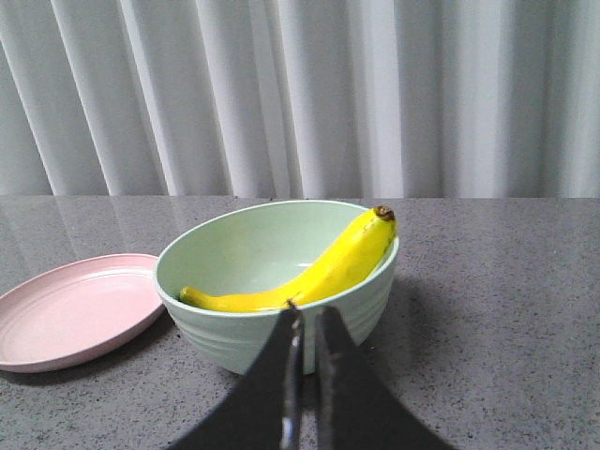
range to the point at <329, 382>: 0.08 meters
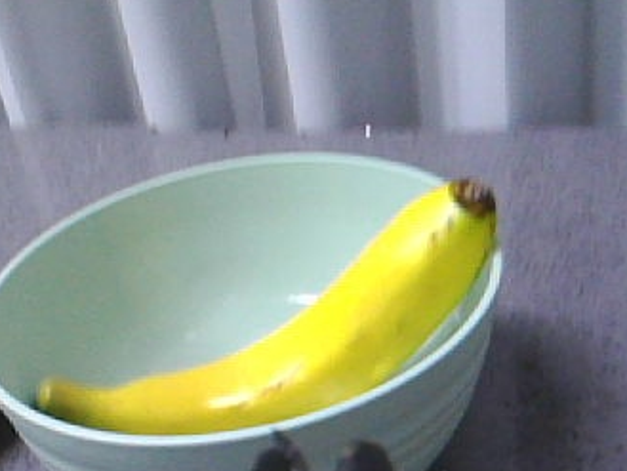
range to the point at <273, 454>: 0.11 meters
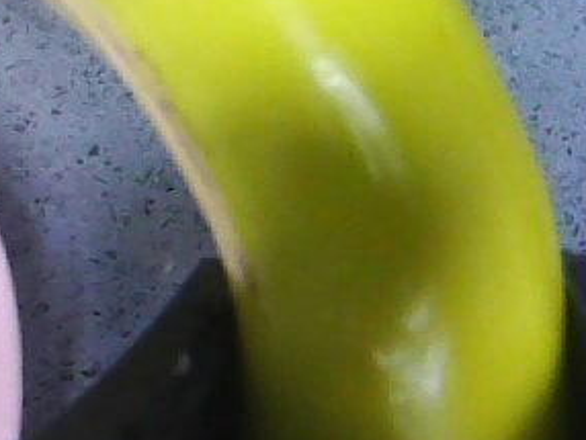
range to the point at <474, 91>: 0.10 meters
